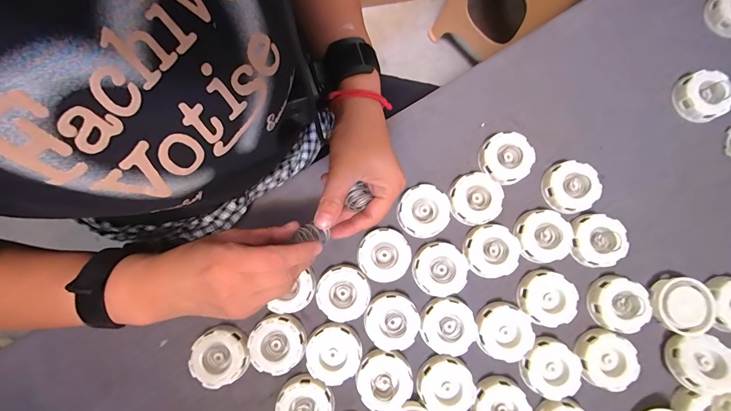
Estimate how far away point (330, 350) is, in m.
0.369
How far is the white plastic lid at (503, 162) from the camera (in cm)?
41.2
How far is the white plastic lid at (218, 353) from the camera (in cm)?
37.6
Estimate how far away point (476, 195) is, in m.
0.393
